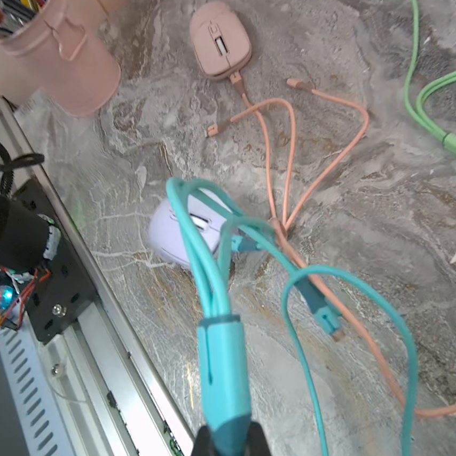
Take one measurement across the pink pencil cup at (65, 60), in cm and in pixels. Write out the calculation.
True size ≈ 8.6 cm
Edges: (39, 86), (94, 33)
Size in pixels = √((94 − 39)² + (86 − 33)²) = 76 px
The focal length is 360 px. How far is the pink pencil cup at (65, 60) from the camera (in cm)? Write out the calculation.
Depth = focal length × true size ÷ size in pixels = 360 × 8.6 ÷ 76 = 40.7 cm
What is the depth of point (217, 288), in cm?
8.6
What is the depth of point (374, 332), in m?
0.245
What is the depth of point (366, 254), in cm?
26.6
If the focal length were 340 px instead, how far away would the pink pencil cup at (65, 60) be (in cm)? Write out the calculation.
Depth = focal length × true size ÷ size in pixels = 340 × 8.6 ÷ 76 = 38.5 cm
